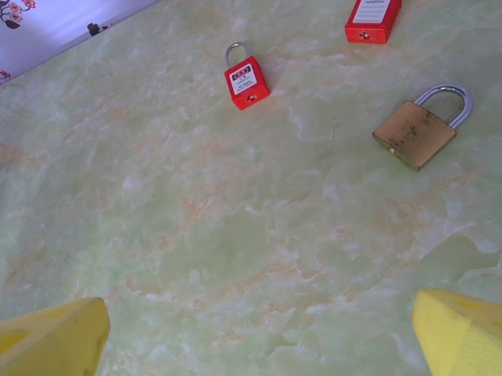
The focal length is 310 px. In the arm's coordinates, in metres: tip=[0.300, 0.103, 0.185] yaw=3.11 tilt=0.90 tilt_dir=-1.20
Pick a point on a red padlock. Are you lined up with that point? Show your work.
Red padlock: pixel (246, 81)
Going straight down, the gripper lands at: (357, 305)
Error right in the image ≈ -0.080 m
Error up in the image ≈ 0.227 m
Image right, in the arm's axes = (cos(yaw), sin(yaw)) = (cos(3.11), sin(3.11)) = (-1.000, 0.032)
Image up, in the arm's axes = (-sin(yaw), cos(yaw)) = (-0.032, -1.000)
Move = error right * image right + error up * image up = -0.080 * (-1.000, 0.032) + 0.227 * (-0.032, -1.000) = (0.073, -0.230) m
Goal = tip + move = (0.300, 0.103) + (0.073, -0.230) = (0.373, -0.127) m
Distance to move = sqrt(0.073^2 + (-0.230)^2) = 0.241 m
Lined up (within 0.02 m)? 0.241 >= 0.02, so no
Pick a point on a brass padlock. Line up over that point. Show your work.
Brass padlock: pixel (420, 130)
Going straight down, the gripper lands at: (357, 305)
Error right in the image ≈ 0.068 m
Error up in the image ≈ 0.127 m
Image right, in the arm's axes = (cos(yaw), sin(yaw)) = (cos(3.11), sin(3.11)) = (-1.000, 0.032)
Image up, in the arm's axes = (-sin(yaw), cos(yaw)) = (-0.032, -1.000)
Move = error right * image right + error up * image up = 0.068 * (-1.000, 0.032) + 0.127 * (-0.032, -1.000) = (-0.072, -0.125) m
Goal = tip + move = (0.300, 0.103) + (-0.072, -0.125) = (0.228, -0.022) m
Distance to move = sqrt((-0.072)^2 + (-0.125)^2) = 0.144 m
Lined up already (within 0.02 m)? 0.144 >= 0.02, so no
